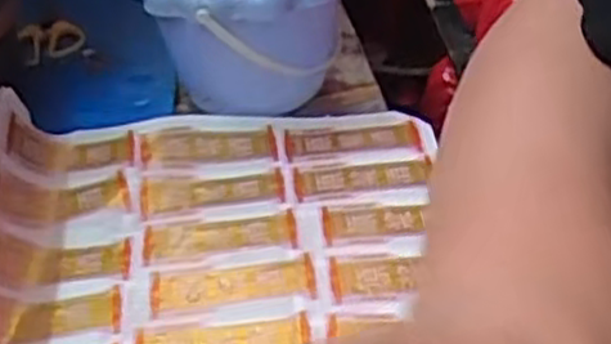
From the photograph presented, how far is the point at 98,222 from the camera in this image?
59.3cm

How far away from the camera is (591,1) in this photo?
349 mm

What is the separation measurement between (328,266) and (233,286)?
0.06 meters

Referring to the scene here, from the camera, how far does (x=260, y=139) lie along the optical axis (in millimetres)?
667

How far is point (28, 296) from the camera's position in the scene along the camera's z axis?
533 millimetres

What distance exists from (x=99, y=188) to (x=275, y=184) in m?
0.12

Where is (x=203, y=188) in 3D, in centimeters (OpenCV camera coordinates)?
(-6.8, 1.1, 61.9)

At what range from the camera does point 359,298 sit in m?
0.52

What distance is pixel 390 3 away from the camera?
4.814ft

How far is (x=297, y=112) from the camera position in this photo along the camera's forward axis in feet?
2.29

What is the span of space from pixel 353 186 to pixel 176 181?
0.12 metres

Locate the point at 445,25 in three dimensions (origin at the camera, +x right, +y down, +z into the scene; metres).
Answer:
(0.192, -0.202, 1.274)

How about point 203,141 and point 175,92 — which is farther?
point 175,92

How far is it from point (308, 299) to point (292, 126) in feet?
0.61

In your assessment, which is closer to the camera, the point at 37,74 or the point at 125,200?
the point at 125,200

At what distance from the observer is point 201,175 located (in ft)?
2.06

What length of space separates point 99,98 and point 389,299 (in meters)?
0.33

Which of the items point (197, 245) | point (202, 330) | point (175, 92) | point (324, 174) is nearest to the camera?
point (202, 330)

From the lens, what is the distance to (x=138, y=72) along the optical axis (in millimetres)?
747

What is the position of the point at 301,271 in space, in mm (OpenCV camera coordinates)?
(-2, 58, 548)

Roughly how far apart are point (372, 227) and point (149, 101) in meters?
0.24

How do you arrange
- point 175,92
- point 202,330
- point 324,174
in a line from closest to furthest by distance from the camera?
point 202,330
point 324,174
point 175,92

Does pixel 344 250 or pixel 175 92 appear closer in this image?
pixel 344 250
